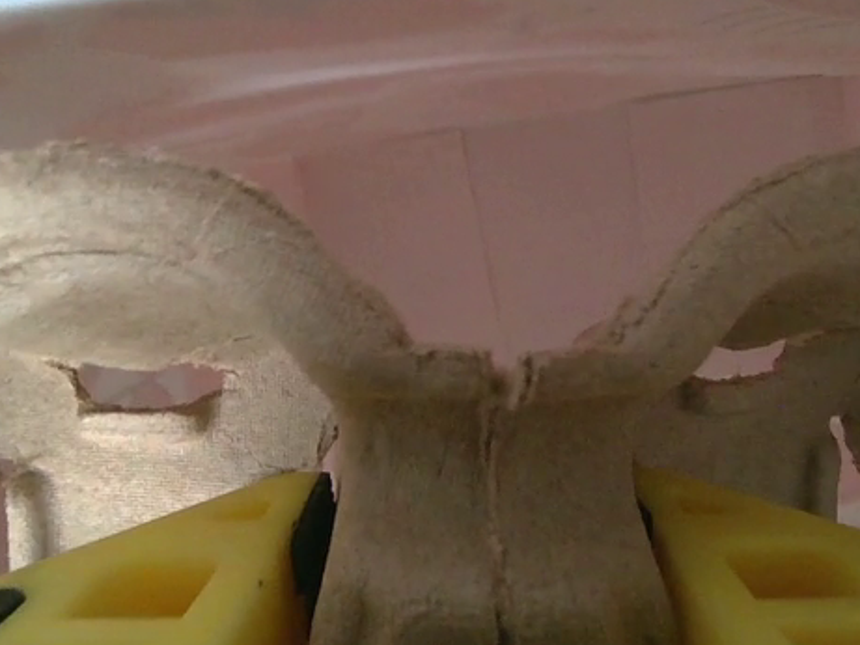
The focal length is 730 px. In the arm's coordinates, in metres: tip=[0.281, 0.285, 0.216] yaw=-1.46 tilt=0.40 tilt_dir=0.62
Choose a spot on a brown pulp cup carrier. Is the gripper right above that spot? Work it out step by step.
Brown pulp cup carrier: at (142, 263)
Going straight down, the gripper lands at: (471, 502)
Offset right in the picture ≈ -0.036 m
Offset up in the picture ≈ 0.032 m
Picture right, in the arm's axes = (cos(yaw), sin(yaw)) = (cos(-1.46), sin(-1.46)) = (0.111, -0.994)
Picture up, in the arm's axes = (-sin(yaw), cos(yaw)) = (0.994, 0.111)
Move = offset right × picture right + offset up × picture up = -0.036 × (0.111, -0.994) + 0.032 × (0.994, 0.111) = (0.028, 0.039) m
Target = tip + move = (0.281, 0.285) + (0.028, 0.039) = (0.309, 0.324) m
Length of the move = √(0.028² + 0.039²) = 0.048 m
Lined up (within 0.02 m)? 0.048 ≥ 0.02, so no
